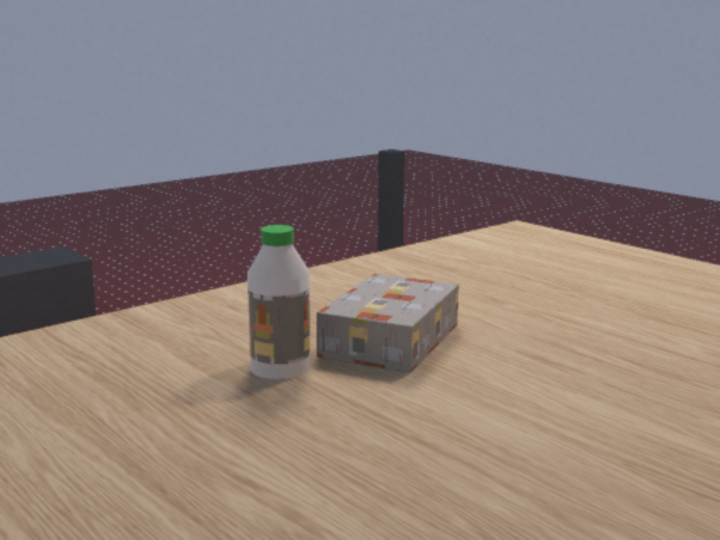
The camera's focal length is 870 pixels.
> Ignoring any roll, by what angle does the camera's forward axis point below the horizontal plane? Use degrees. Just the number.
16
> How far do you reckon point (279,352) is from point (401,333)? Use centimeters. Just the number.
11.7
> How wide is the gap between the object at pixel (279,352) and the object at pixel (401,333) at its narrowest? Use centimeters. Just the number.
1.3
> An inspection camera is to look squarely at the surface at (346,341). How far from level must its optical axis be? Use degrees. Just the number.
0
